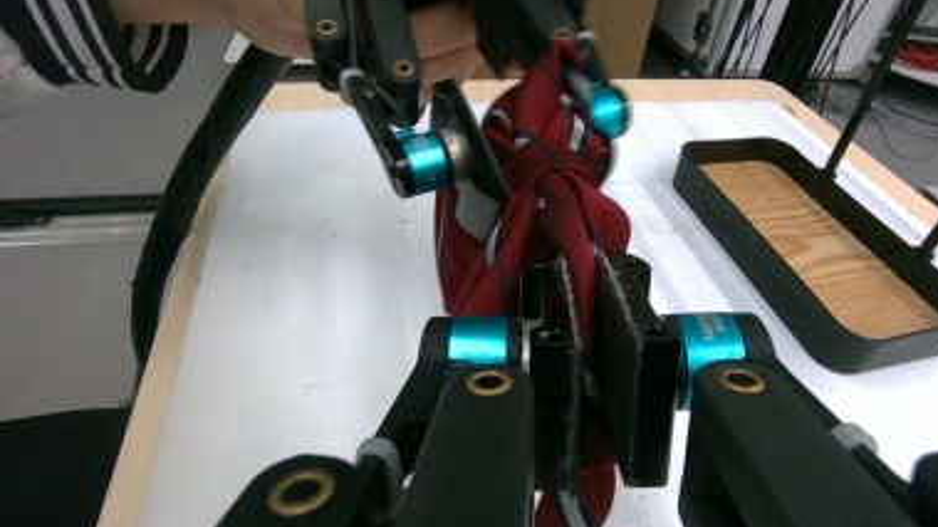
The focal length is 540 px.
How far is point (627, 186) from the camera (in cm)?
40.8
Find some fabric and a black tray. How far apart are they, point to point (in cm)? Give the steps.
Fabric: at (558, 218), depth ≈ 10.4 cm
Black tray: at (842, 350), depth ≈ 28.1 cm
Difference in the image plane ≈ 16.8 cm
Depth difference = 28.1 − 10.4 = 17.7 cm
Total distance = √(difference in the image plane² + depth difference²) = √(16.8² + 17.7²) = 24.4 cm
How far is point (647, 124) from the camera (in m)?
0.486
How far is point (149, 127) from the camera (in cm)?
157.7
